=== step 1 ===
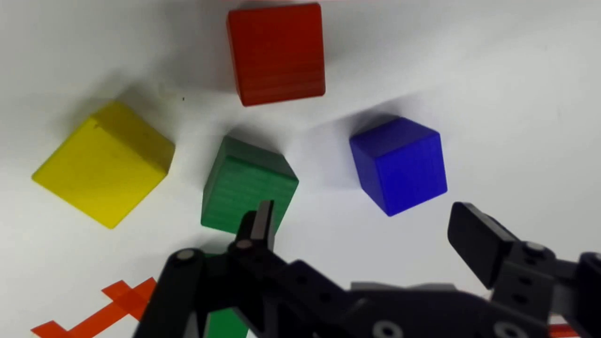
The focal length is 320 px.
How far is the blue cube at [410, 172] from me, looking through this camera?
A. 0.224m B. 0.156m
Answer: A
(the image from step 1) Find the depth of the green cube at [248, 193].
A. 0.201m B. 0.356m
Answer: A
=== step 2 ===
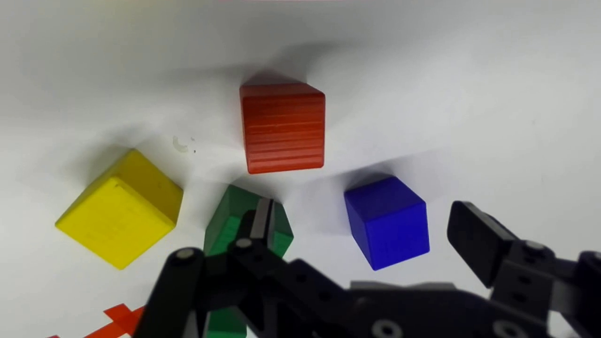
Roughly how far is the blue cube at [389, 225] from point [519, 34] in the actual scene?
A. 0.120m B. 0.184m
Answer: B
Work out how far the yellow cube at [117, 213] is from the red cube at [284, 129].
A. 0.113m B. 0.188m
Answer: A
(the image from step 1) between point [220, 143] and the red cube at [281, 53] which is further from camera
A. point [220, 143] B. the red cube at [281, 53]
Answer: A
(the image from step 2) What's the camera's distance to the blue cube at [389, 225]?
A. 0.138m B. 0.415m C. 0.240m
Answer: C
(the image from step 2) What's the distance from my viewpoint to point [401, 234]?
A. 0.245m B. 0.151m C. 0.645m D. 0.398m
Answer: A
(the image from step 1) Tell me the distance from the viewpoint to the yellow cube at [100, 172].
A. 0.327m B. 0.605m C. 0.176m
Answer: C
